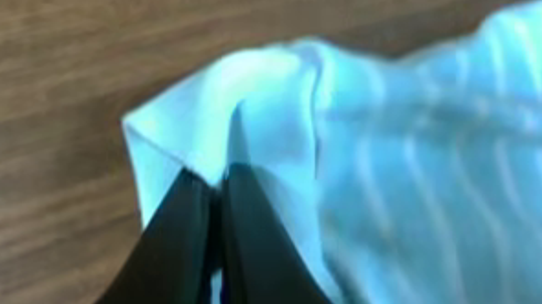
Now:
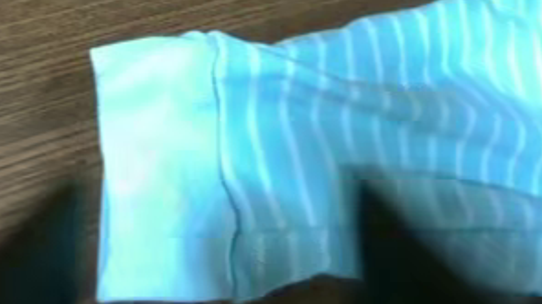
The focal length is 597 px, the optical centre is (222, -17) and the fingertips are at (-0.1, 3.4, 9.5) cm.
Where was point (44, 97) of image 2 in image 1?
[80, 129]
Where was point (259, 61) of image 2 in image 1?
[379, 84]
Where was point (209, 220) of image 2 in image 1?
out of view
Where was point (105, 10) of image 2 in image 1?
out of view
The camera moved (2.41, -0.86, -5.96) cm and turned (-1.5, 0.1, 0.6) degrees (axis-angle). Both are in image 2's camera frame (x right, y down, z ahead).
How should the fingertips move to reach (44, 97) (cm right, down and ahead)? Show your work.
In image 1: (80, 129)
Lens distortion: small
Corrected for the turn = (80, 129) rotated by (1.5, -0.1, -0.6) degrees = (81, 114)
Disparity in x = 81 - 44 = 37 px
Pixels from centre = 81 - 222 = -141 px
Depth = (focal length * move right - pixels from centre * move ahead) / disparity = (597 * 2.41 - (-141) * (-5.96)) / 37 = (1438.77 - 840.36) / 37 = 598.41 / 37 = 16.2 cm
Right of the camera = (x - centre x) * depth / focal length = (44 - 222) * 16.2 / 597 = -4.8 cm
Down from the camera = (y - centre y) * depth / focal length = (97 - (-17)) * 16.2 / 597 = 3.1 cm
From the fingertips = (right, down, depth) - fingertips = (-4.8, 3.1, 16.2) - (-0.1, 3.4, 9.5) = (-4.7, -0.3, 6.7) cm
Would the fingertips close on that exact spot? no
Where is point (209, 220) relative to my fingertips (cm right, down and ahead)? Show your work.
In image 1: out of view, so can't triangulate
Estimated depth: about 16.4 cm
Right of the camera = (x - centre x) * depth / focal length = (209 - 222) * 16.4 / 597 = -0.4 cm
Down from the camera = (y - centre y) * depth / focal length = (220 - (-17)) * 16.4 / 597 = 6.5 cm
From the fingertips = (right, down, depth) - fingertips = (-0.4, 6.5, 16.4) - (-0.1, 3.4, 9.5) = (-0.3, 3.1, 6.9) cm
Would the fingertips close on that exact spot? no
